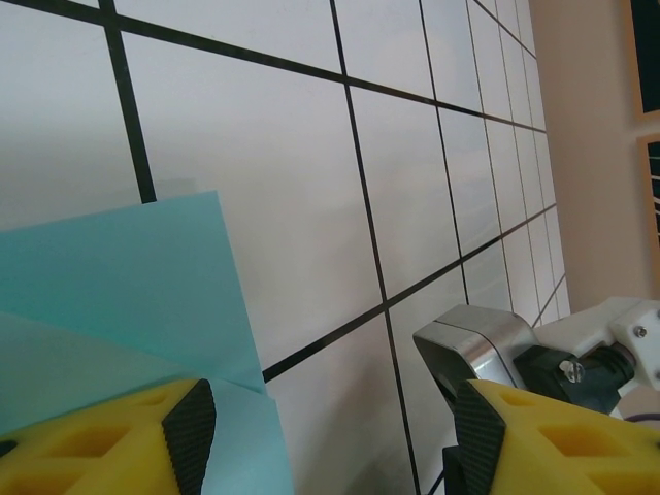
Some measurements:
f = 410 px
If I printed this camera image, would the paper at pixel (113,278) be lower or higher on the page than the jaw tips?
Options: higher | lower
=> higher
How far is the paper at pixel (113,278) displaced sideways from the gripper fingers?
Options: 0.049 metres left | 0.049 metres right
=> 0.049 metres left
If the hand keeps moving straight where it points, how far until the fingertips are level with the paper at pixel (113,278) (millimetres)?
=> 8 millimetres
